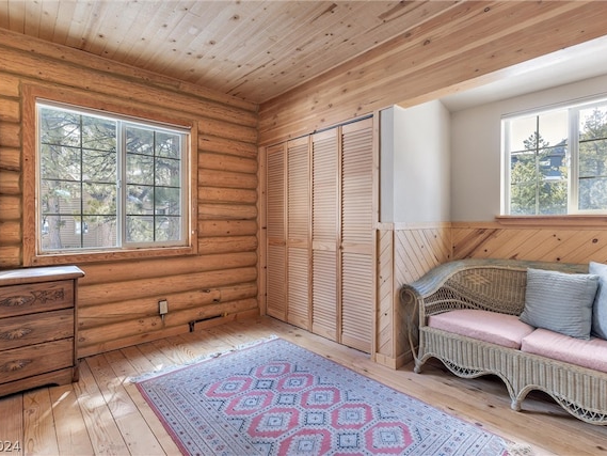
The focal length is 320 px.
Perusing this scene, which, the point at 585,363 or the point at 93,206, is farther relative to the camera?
the point at 93,206

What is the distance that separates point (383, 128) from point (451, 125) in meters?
1.22

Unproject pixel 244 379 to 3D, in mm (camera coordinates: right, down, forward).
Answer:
(-460, 1178, 2481)

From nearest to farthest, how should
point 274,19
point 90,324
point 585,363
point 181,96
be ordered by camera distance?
point 585,363 → point 274,19 → point 90,324 → point 181,96

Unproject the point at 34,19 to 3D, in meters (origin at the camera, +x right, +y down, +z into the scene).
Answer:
(-2.04, -1.57, 2.37)

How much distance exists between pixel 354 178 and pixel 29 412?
9.79 ft

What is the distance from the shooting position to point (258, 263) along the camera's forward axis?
4.17 m

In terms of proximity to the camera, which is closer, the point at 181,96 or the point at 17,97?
the point at 17,97

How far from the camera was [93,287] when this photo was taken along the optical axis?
2901mm

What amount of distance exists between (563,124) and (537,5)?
1.40 m

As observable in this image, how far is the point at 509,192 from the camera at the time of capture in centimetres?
322

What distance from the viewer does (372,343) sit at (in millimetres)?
2869

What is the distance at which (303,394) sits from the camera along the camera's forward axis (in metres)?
2.28

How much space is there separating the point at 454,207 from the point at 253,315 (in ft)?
8.89

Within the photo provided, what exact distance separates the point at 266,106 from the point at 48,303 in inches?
119

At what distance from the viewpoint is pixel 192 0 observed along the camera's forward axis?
2180mm

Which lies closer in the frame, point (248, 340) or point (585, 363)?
point (585, 363)

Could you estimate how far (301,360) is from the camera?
283 centimetres

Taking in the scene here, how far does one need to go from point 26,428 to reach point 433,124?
3.96 meters

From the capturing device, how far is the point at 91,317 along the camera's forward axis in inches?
114

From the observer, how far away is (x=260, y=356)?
2.90 meters

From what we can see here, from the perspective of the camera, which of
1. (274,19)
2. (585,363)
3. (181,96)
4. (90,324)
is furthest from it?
(181,96)

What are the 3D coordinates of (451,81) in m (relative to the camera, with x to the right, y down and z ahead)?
(1.07, -1.06, 2.35)
